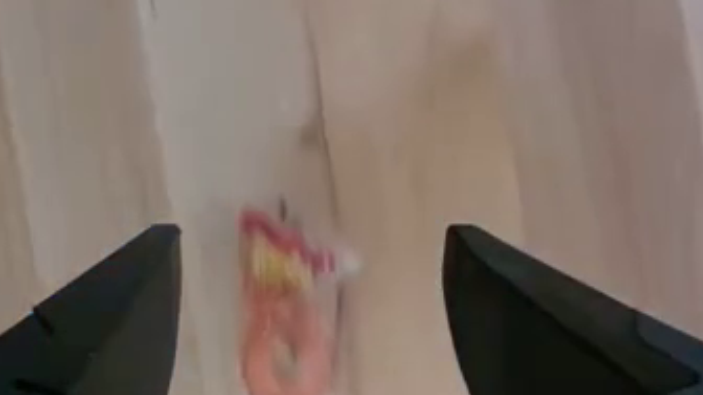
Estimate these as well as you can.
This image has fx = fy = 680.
### what is distance of the small red twist-wrapped candy at (283, 335) to the camera
Use inches. Format: JSON
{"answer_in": 6.8}

### How far is point (643, 101) from where the picture was taken, in inches? Format: JSON
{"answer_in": 6.7}

### At what distance from the camera does point (538, 214) appear, in inches? Format: JSON
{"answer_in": 6.9}

### Assess if point (651, 379) is at a larger distance from the camera than point (210, 59). Format: JSON
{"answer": false}

### Which of these is closer to the viewer: point (180, 174) or point (122, 272)? Format: JSON
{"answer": "point (122, 272)"}

### Between the small red twist-wrapped candy at (283, 335) and point (643, 101), what's the distance, in inches? Format: JSON
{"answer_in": 4.1}

### Depth of point (174, 191) from the viewer, in inches? Format: JSON
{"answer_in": 7.1}

